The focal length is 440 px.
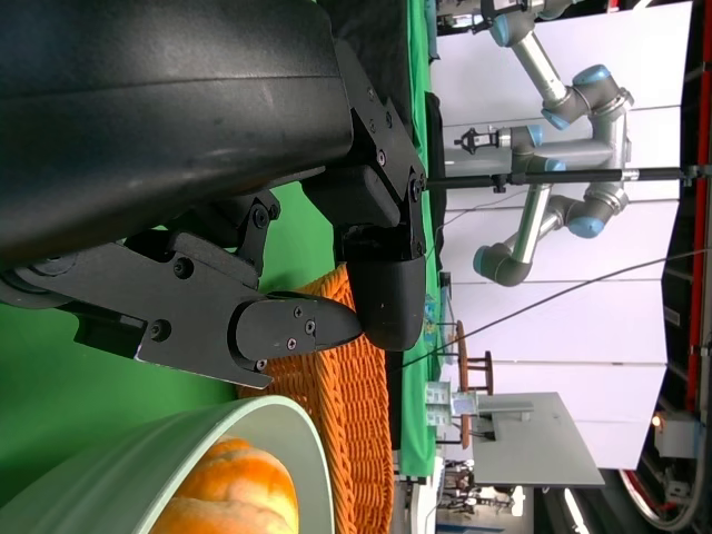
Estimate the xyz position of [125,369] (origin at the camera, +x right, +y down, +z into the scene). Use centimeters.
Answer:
(-12.2, 5.2, 22.2)

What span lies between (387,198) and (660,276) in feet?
7.55

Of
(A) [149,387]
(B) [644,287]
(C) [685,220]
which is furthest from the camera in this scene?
(C) [685,220]

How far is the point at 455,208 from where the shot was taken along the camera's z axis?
6.759 ft

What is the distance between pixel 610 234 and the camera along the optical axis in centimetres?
196.3

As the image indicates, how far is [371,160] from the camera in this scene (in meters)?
0.13

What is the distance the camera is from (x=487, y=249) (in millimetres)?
1637

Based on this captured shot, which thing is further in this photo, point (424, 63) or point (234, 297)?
point (424, 63)

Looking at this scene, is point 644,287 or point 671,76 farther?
point 644,287

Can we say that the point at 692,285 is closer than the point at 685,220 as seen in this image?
Yes

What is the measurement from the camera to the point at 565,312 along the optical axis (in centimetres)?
208.2

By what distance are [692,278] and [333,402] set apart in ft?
16.19

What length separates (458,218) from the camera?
2072mm

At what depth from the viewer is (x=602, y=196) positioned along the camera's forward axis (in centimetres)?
162.4

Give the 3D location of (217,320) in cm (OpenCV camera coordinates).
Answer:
(-3.7, 1.3, 11.2)

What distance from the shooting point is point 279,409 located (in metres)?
0.19

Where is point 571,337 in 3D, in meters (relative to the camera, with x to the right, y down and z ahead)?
(1.002, 0.333, 2.086)

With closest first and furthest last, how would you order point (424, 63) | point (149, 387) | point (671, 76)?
1. point (149, 387)
2. point (424, 63)
3. point (671, 76)

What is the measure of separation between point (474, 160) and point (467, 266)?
61.2 centimetres

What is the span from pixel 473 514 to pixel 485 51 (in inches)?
221.00

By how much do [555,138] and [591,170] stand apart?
39.63 inches

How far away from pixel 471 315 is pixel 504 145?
1043 mm

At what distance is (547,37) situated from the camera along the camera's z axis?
1.77 metres
